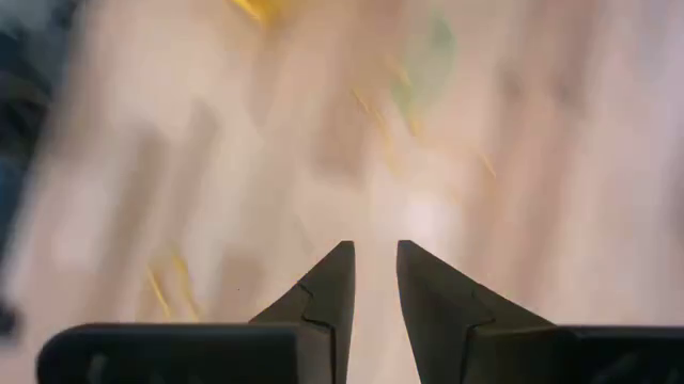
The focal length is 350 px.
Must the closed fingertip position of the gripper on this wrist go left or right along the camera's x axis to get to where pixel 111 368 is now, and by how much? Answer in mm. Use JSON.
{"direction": "left", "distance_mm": 36}

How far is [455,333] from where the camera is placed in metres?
0.065

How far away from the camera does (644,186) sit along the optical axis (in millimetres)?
290

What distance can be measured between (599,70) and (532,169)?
0.104m

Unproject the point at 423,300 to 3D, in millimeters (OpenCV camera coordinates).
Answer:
(19, 25, 81)

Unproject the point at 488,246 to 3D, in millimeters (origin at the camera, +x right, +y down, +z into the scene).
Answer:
(116, 42, 277)

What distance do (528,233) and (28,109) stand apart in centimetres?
36.8

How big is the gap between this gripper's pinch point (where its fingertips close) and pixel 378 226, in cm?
16.2

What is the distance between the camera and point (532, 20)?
0.286 meters

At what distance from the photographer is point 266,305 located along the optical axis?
0.857ft

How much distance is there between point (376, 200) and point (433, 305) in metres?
0.196

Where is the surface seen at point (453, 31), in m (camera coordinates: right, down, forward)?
(0.089, -0.132, 0.280)

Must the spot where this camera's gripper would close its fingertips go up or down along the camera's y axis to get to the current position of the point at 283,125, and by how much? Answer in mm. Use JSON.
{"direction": "up", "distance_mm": 71}

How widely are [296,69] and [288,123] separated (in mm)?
42

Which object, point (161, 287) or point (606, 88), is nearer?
point (161, 287)

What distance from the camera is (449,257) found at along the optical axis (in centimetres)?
27.4

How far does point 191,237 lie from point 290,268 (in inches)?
3.01

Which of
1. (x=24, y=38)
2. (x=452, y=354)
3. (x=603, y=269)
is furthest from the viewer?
(x=603, y=269)

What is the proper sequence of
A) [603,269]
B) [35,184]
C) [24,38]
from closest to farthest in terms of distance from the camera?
[24,38]
[35,184]
[603,269]

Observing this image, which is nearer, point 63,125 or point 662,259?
point 63,125

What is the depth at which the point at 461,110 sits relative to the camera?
279 mm

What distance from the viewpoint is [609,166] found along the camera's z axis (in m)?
0.288

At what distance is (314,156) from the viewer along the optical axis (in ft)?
0.878

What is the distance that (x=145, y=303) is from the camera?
254mm

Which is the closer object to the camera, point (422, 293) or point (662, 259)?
point (422, 293)

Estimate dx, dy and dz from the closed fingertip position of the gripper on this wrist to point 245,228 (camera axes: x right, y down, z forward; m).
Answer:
(-0.085, 0.007, 0.152)

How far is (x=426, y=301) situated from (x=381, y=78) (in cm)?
22.7
